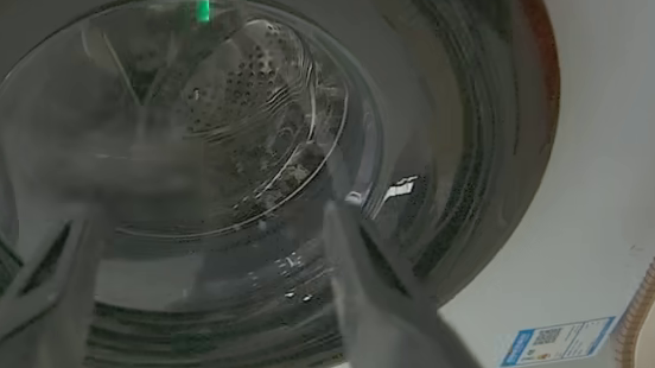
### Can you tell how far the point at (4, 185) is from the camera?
0.393 m

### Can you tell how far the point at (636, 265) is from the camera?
0.644 m

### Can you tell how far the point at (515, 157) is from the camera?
0.441 m

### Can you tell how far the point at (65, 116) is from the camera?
0.398 m

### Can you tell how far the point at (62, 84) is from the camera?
0.375 m

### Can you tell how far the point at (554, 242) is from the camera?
0.589 m

